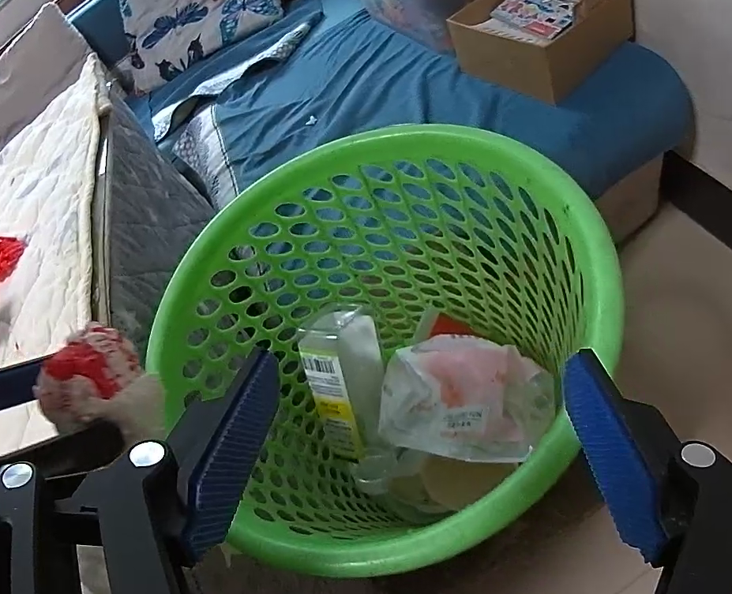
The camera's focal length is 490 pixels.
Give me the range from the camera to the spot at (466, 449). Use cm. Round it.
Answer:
Its depth is about 29 centimeters.
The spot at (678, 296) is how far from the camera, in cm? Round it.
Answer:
Estimated at 77 centimeters.
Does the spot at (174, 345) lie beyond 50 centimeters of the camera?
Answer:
No
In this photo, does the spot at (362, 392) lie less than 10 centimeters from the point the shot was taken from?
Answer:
No
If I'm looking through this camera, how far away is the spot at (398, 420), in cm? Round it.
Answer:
Its depth is about 34 centimeters.
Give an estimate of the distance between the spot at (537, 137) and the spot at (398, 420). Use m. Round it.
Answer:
approx 0.48 meters
